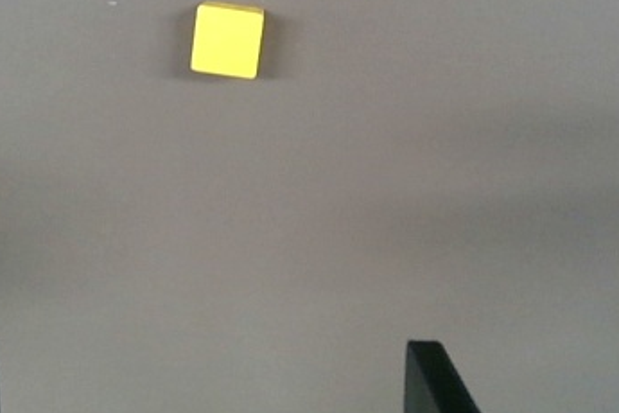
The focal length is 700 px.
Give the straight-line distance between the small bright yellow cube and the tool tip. 36.3 cm
